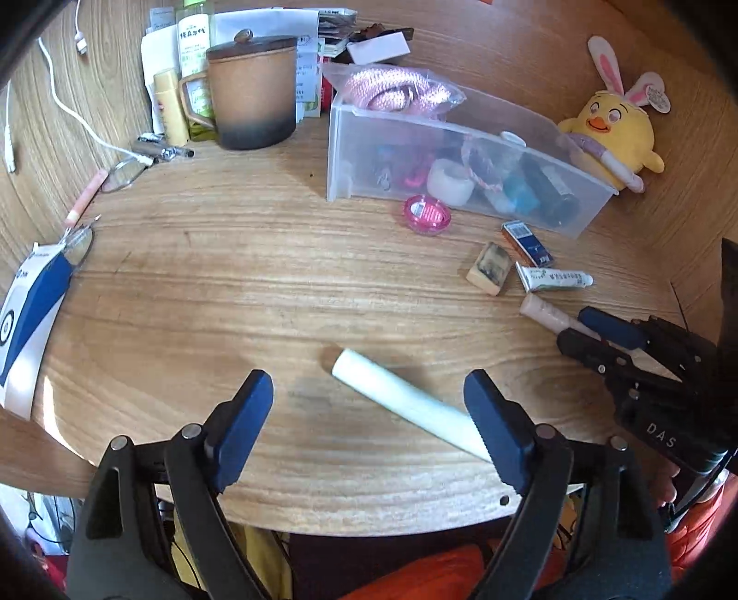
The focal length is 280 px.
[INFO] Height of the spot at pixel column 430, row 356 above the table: 0.0 inches.
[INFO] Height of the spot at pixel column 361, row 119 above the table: 2.7 inches.
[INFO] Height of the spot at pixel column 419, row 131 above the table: 2.6 inches.
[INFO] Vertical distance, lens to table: 5.4 inches.
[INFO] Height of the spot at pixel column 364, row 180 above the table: 0.8 inches.
